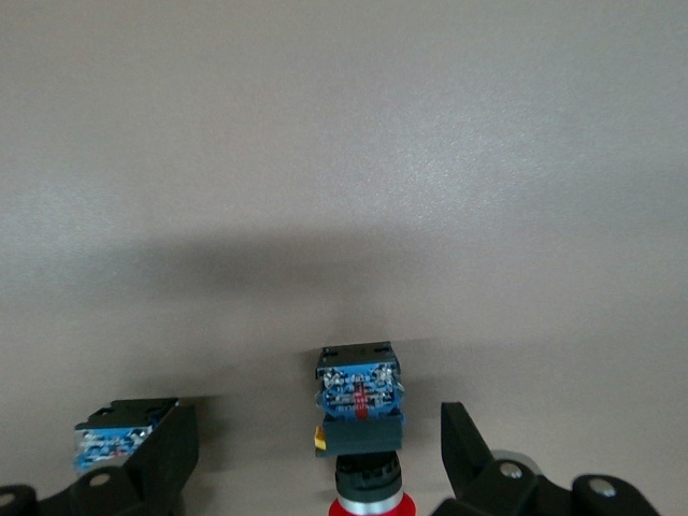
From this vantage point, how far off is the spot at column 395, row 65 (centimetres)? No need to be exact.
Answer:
18 cm
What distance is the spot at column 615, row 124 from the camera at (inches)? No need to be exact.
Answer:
7 in
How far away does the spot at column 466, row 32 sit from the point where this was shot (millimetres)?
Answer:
180 mm
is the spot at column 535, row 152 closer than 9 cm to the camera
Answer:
No
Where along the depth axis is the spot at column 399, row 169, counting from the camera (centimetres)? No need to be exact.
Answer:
19 cm
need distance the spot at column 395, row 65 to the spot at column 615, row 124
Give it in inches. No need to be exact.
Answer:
4 in
